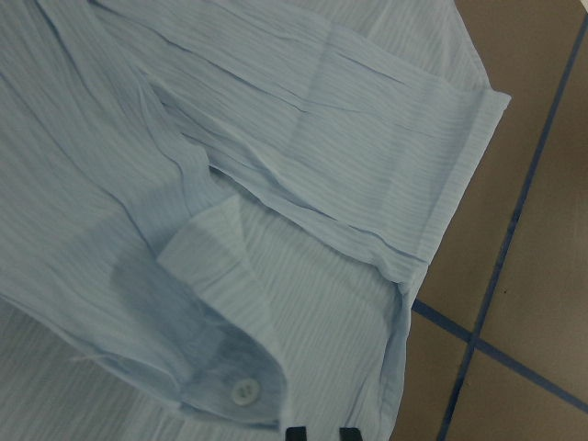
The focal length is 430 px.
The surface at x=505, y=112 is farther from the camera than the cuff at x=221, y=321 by 17 centimeters.
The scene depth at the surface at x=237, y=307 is 24 centimeters.
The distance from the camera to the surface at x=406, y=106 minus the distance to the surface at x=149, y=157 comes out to 10 centimeters.
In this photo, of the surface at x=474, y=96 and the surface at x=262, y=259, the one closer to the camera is the surface at x=262, y=259.
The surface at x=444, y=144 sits 35 centimeters from the camera.
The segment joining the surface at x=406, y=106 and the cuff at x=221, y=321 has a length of 22 centimeters.
